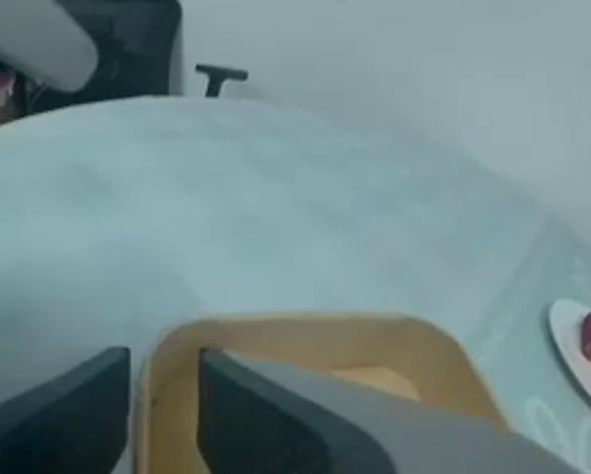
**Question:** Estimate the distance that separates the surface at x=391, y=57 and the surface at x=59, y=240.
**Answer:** about 799 mm

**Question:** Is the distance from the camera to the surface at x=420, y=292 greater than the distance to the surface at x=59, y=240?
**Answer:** yes

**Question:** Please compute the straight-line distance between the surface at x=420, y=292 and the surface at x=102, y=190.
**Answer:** about 289 mm

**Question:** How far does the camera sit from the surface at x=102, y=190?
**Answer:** about 266 mm

